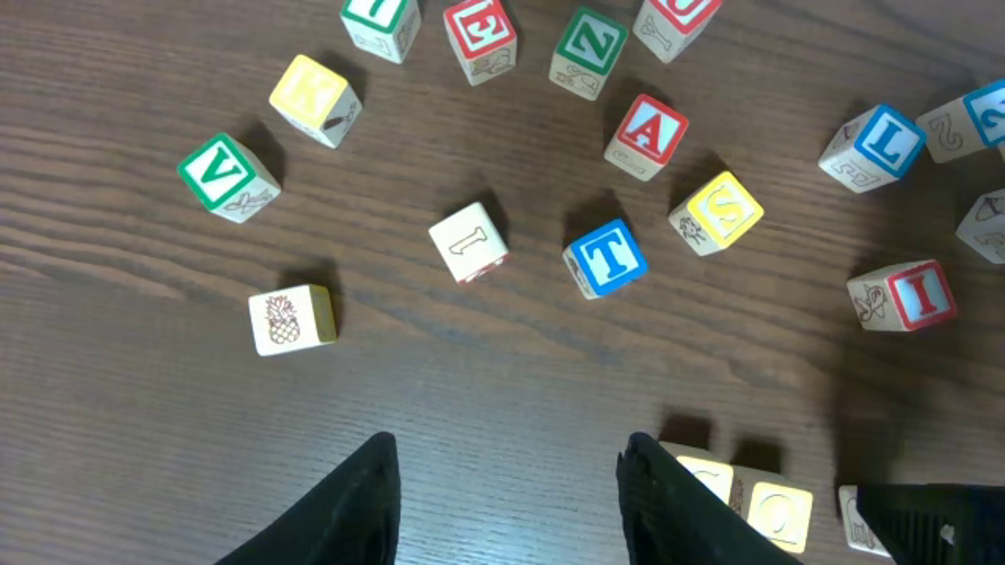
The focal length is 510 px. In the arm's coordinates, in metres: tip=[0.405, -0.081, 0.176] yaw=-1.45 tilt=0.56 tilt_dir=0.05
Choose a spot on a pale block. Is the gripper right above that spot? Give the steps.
Pale block: at (291, 311)
Going straight down, the gripper lands at: (487, 381)
Offset right in the image ~ -0.096 m
Offset up in the image ~ 0.035 m
Image right, in the arm's axes = (cos(yaw), sin(yaw)) = (cos(-1.45), sin(-1.45)) = (0.121, -0.993)
Image up, in the arm's axes = (-sin(yaw), cos(yaw)) = (0.993, 0.121)
Move = offset right * image right + offset up * image up = -0.096 * (0.121, -0.993) + 0.035 * (0.993, 0.121) = (0.023, 0.100) m
Target = tip + move = (0.405, -0.081) + (0.023, 0.100) = (0.428, 0.019) m
Length of the move = sqrt(0.023**2 + 0.100**2) = 0.103 m
Lined up (within 0.02 m)? 0.103 >= 0.02, so no
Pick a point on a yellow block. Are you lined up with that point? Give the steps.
Yellow block: at (308, 91)
Going straight down, the gripper lands at: (487, 381)
Offset right in the image ~ -0.093 m
Offset up in the image ~ 0.145 m
Image right, in the arm's axes = (cos(yaw), sin(yaw)) = (cos(-1.45), sin(-1.45)) = (0.121, -0.993)
Image up, in the arm's axes = (-sin(yaw), cos(yaw)) = (0.993, 0.121)
Move = offset right * image right + offset up * image up = -0.093 * (0.121, -0.993) + 0.145 * (0.993, 0.121) = (0.133, 0.110) m
Target = tip + move = (0.405, -0.081) + (0.133, 0.110) = (0.538, 0.029) m
Length of the move = sqrt(0.133**2 + 0.110**2) = 0.173 m
Lined up (within 0.02 m)? 0.173 >= 0.02, so no
